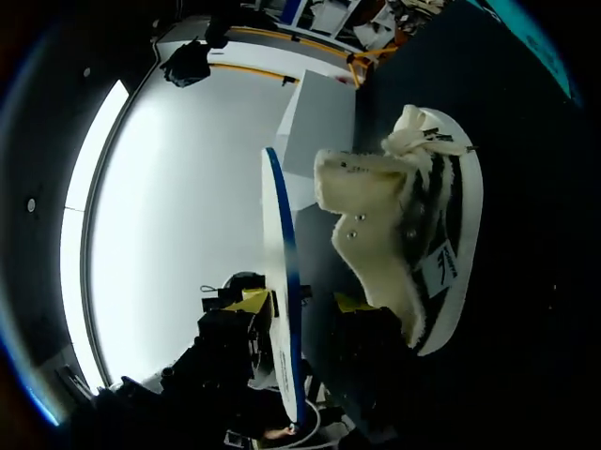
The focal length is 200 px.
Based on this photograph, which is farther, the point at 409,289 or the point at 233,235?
the point at 233,235

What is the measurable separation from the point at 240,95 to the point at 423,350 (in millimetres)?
2079

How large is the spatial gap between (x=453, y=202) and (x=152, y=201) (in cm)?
178.5

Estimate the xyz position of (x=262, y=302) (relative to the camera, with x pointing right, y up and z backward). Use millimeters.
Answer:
(-22, -44, -101)

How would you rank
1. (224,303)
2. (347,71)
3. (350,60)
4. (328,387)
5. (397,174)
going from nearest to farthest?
(397,174)
(224,303)
(328,387)
(350,60)
(347,71)

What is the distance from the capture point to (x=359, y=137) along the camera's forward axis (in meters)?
0.378

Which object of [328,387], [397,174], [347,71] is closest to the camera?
[397,174]

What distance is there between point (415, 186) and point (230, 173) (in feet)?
5.171

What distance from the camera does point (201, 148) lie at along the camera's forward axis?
143.5 cm

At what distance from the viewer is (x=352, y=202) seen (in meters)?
0.173

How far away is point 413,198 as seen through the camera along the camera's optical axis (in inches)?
4.40

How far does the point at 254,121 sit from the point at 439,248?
181.3 centimetres

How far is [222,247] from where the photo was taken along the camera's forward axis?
1451 millimetres

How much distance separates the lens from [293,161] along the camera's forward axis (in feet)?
1.177

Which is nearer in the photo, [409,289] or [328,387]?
[409,289]

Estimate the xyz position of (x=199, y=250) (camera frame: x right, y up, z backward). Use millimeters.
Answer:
(-795, -216, -1393)

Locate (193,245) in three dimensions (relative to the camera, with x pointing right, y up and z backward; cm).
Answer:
(-84.1, -17.2, -138.3)

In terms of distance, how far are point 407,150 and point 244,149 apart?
1.623 metres

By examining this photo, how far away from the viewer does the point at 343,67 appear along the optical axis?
5.294 feet

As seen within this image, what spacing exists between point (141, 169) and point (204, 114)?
748mm

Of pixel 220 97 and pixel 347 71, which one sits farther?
pixel 347 71

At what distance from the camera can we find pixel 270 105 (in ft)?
5.345

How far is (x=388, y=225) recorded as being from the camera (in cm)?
17.5
